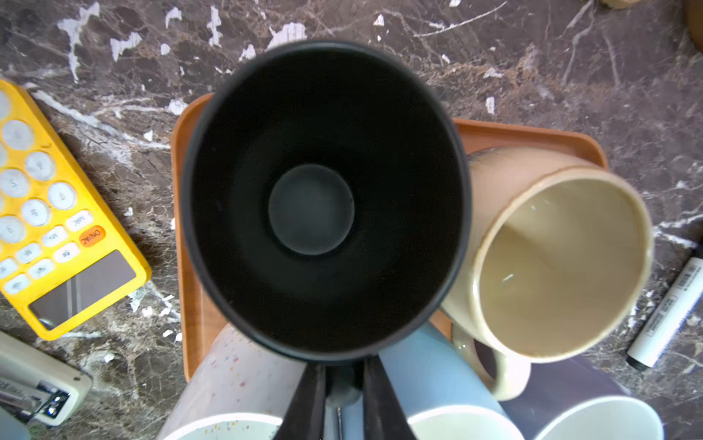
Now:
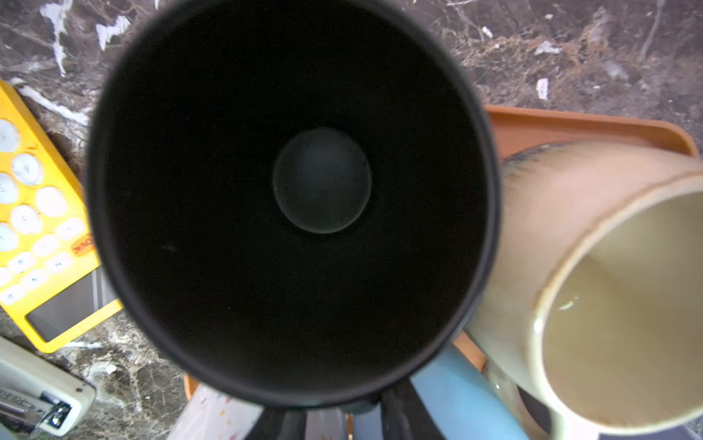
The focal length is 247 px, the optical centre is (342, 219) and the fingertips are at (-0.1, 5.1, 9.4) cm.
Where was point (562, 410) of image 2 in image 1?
[500, 346]
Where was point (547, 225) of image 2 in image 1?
[481, 205]
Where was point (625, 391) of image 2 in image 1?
[548, 334]
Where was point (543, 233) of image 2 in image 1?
[478, 211]
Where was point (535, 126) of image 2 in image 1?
[484, 134]
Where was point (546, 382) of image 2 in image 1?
[485, 325]
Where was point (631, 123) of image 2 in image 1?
[555, 133]
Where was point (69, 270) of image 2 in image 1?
[76, 259]
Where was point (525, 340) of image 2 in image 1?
[467, 290]
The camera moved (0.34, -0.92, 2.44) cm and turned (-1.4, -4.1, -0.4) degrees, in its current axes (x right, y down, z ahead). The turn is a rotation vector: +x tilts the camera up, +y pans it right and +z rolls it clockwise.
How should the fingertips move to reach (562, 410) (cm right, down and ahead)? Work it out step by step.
Match in image 1: (500, 346)
Lens distortion: small
With the camera's turn undone = (500, 346) rotated by (1.4, 4.1, 0.4) degrees = (523, 346)
Shift in y = 346 - 410 = -64 px
Pixels from centre = 346 - 219 = 127 px
Depth = (focal length * move down - pixels from centre * move ahead) / shift = (247 * (-0.92) - 127 * 2.44) / (-64) = (-227.24 - 309.88) / (-64) = -537.12 / (-64) = 8.4 cm
Right of the camera ≈ 7.6 cm
Down from the camera ≈ 6.1 cm
Offset = (right, down, depth) - fingertips = (7.6, 6.1, 8.4) - (-0.1, 5.1, 9.4) = (7.7, 1.0, -1.0) cm
Between the fingers? no
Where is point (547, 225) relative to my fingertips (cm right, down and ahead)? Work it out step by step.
Match in image 1: (481, 205)
Lens distortion: small
With the camera's turn undone = (481, 205) rotated by (1.4, 4.1, 0.4) degrees = (506, 199)
Shift in x = 506 - 547 = -41 px
Pixels from centre = 506 - 342 = 164 px
Depth = (focal length * move right - pixels from centre * move ahead) / shift = (247 * 0.34 - 164 * 2.44) / (-41) = (83.98 - 400.16) / (-41) = -316.18 / (-41) = 7.7 cm
Right of the camera = (x - centre x) * depth / focal length = (547 - 342) * 7.7 / 247 = 6.4 cm
Down from the camera = (y - centre y) * depth / focal length = (225 - 219) * 7.7 / 247 = 0.2 cm
Offset = (right, down, depth) - fingertips = (6.4, 0.2, 7.7) - (-0.1, 5.1, 9.4) = (6.5, -4.9, -1.7) cm
Between the fingers? no
